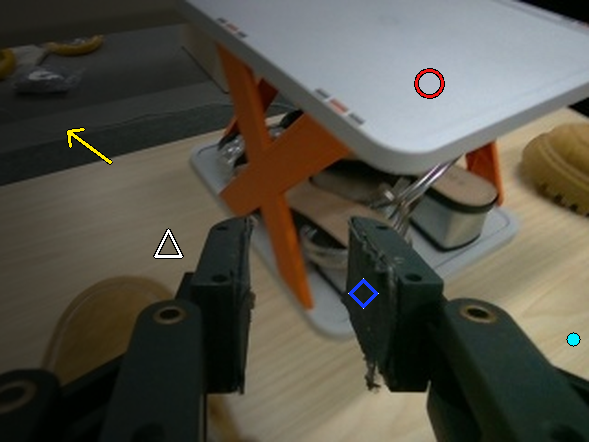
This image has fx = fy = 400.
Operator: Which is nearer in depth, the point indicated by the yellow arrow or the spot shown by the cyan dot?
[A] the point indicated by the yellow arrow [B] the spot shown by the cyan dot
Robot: [B]
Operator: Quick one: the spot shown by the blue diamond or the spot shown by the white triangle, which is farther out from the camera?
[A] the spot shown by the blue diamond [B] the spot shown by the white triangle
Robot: [B]
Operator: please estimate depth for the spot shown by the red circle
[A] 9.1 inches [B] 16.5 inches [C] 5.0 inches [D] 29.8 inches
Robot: [A]
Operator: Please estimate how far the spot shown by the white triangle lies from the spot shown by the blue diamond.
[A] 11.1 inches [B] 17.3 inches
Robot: [A]
